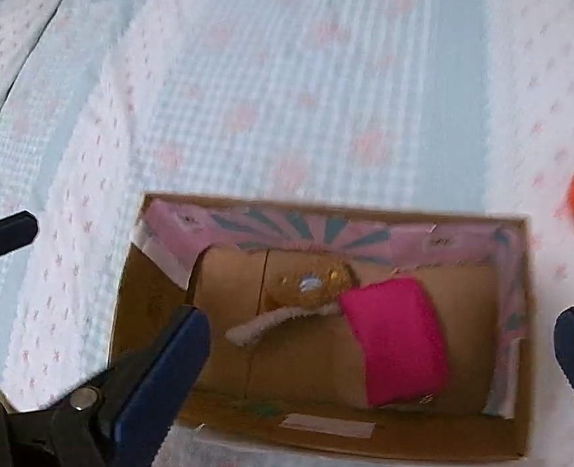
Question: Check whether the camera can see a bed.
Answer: Yes.

